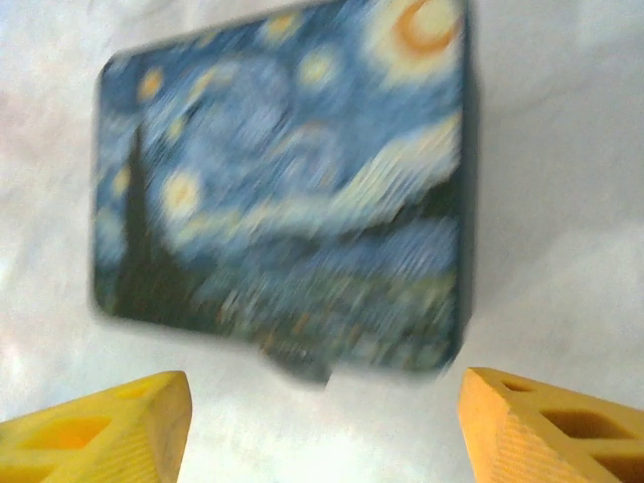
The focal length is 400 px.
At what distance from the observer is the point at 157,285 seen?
17.4 cm

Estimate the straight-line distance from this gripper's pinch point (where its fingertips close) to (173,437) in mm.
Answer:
34

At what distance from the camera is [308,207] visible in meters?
0.139

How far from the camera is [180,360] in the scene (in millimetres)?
268

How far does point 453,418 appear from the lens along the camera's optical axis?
18.8 cm

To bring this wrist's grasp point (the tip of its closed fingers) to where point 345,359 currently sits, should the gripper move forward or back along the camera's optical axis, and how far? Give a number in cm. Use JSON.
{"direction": "forward", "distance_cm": 4.0}

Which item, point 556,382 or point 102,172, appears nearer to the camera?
point 556,382

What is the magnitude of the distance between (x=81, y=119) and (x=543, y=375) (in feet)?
1.211

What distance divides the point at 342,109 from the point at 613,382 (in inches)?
6.07

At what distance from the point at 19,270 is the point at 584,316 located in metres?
0.436

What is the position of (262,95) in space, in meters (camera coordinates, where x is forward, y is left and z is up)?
(0.149, 0.021, 0.056)

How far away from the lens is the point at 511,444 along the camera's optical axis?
0.229 feet

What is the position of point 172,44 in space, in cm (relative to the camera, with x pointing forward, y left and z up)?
(17.1, 6.3, 8.6)

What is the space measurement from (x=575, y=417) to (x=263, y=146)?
0.404 feet

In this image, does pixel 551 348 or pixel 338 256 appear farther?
pixel 551 348

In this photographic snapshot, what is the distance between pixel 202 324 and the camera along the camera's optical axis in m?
0.162

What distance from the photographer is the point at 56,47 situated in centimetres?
34.3

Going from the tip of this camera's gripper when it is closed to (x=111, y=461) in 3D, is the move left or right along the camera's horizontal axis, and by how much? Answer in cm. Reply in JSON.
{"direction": "left", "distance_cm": 3.4}

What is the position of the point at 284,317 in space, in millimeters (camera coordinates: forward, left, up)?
(144, 12, -27)

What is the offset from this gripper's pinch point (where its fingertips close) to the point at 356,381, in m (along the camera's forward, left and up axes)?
(0.117, -0.020, -0.039)

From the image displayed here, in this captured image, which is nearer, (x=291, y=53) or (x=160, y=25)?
(x=291, y=53)

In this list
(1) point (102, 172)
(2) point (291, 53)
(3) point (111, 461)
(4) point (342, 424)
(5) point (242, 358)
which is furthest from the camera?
(5) point (242, 358)

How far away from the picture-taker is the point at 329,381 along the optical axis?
8.57 inches

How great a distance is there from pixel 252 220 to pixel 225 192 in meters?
0.017

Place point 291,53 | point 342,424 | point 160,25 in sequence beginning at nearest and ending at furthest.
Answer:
point 291,53 → point 342,424 → point 160,25

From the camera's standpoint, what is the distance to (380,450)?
0.667ft
